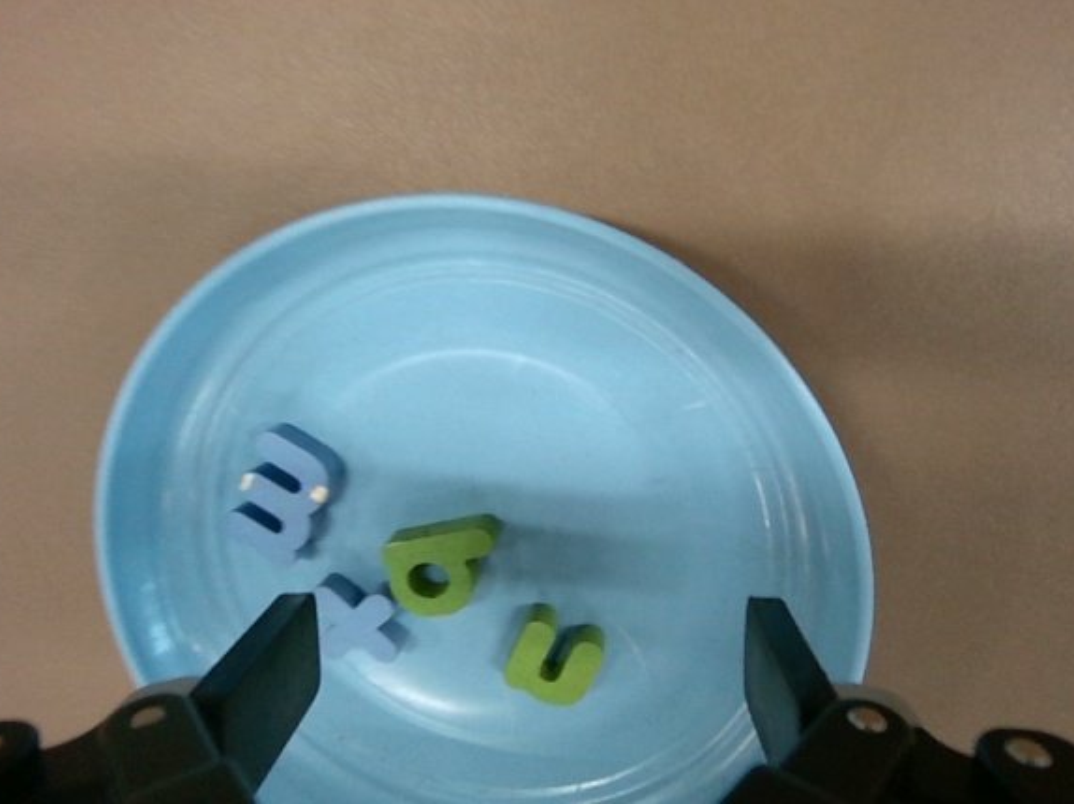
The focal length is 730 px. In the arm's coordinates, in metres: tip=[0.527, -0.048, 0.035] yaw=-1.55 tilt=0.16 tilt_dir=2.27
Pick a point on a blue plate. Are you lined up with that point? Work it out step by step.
Blue plate: at (509, 359)
Where the gripper would land: (556, 561)
Offset right in the image: about -0.011 m
Offset up in the image: about 0.057 m
Image right, in the arm's axes = (cos(yaw), sin(yaw)) = (cos(-1.55), sin(-1.55)) = (0.021, -1.000)
Image up, in the arm's axes = (-sin(yaw), cos(yaw)) = (1.000, 0.021)
Move = offset right * image right + offset up * image up = -0.011 * (0.021, -1.000) + 0.057 * (1.000, 0.021) = (0.057, 0.012) m
Target = tip + move = (0.527, -0.048) + (0.057, 0.012) = (0.584, -0.036) m
Length of the move = sqrt(0.057^2 + 0.012^2) = 0.058 m
Lined up (within 0.02 m)? 0.058 >= 0.02, so no
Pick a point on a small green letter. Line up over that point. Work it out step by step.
Small green letter: at (448, 546)
Where the gripper would land: (556, 561)
Offset right in the image: about -0.028 m
Offset up in the image: about 0.008 m
Image right, in the arm's axes = (cos(yaw), sin(yaw)) = (cos(-1.55), sin(-1.55)) = (0.021, -1.000)
Image up, in the arm's axes = (-sin(yaw), cos(yaw)) = (1.000, 0.021)
Move = offset right * image right + offset up * image up = -0.028 * (0.021, -1.000) + 0.008 * (1.000, 0.021) = (0.007, 0.028) m
Target = tip + move = (0.527, -0.048) + (0.007, 0.028) = (0.534, -0.020) m
Length of the move = sqrt(0.007^2 + 0.028^2) = 0.029 m
Already lined up (within 0.02 m)? 0.029 >= 0.02, so no
